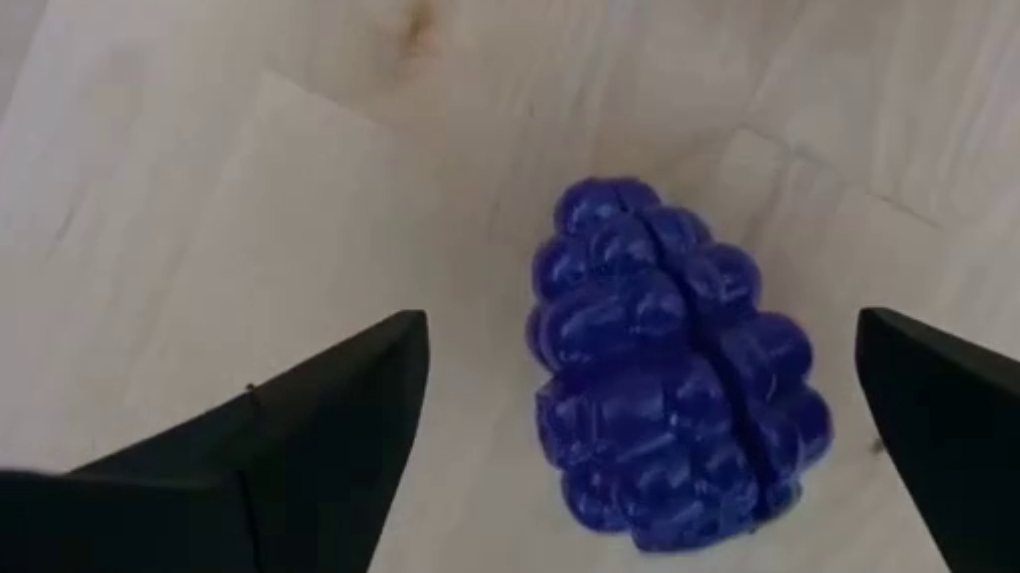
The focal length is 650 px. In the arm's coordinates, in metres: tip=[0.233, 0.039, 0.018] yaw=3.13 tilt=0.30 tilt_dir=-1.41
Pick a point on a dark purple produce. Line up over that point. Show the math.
Dark purple produce: pixel (674, 364)
Going straight down, the gripper lands at: (641, 334)
Offset right in the picture ≈ 0.004 m
Offset up in the picture ≈ -0.002 m
Picture right, in the arm's axes = (cos(yaw), sin(yaw)) = (cos(3.13), sin(3.13)) = (-1.000, 0.012)
Picture up, in the arm's axes = (-sin(yaw), cos(yaw)) = (-0.012, -1.000)
Move = offset right × picture right + offset up × picture up = 0.004 × (-1.000, 0.012) + (-0.002) × (-0.012, -1.000) = (-0.004, 0.002) m
Goal = tip + move = (0.233, 0.039) + (-0.004, 0.002) = (0.229, 0.041) m
Length of the move = √((-0.004)² + 0.002²) = 0.004 m
Already lined up (within 0.02 m)? 0.004 < 0.02, so yes
